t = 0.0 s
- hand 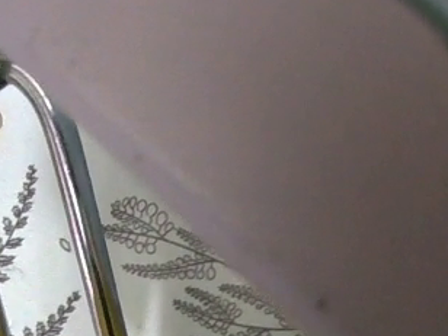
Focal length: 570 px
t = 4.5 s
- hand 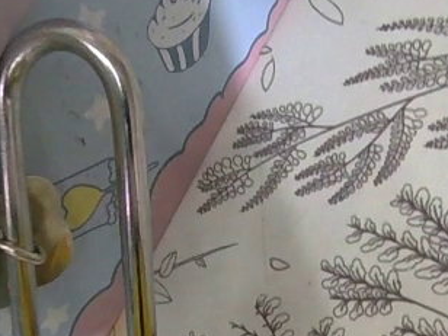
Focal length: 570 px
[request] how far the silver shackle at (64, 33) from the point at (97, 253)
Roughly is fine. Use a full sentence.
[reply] The straight-line distance between the silver shackle at (64, 33) and the point at (97, 253) is 5 cm.
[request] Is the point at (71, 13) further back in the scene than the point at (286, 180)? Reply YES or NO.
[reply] NO.
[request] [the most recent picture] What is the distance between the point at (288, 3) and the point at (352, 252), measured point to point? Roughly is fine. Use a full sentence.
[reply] distance from the point at (288, 3) to the point at (352, 252) is roughly 6 cm
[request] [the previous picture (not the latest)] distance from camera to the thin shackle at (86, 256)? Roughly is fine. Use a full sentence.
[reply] Relative to the camera, the thin shackle at (86, 256) sits at a depth of 8 cm.
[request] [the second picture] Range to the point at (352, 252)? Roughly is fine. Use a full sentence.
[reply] The point at (352, 252) has a depth from the camera of 11 cm.
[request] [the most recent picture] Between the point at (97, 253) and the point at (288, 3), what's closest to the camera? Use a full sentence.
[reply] Between the point at (288, 3) and the point at (97, 253), the nearer to the camera turns out to be the point at (97, 253).
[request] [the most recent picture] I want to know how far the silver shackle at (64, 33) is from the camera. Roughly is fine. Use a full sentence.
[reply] From the lens, the silver shackle at (64, 33) is about 8 cm away.
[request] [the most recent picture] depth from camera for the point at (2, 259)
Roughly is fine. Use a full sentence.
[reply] The point at (2, 259) sits 9 cm from the camera.
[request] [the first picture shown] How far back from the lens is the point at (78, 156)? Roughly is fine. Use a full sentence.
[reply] The estimated depth of the point at (78, 156) from the camera is 8 cm.
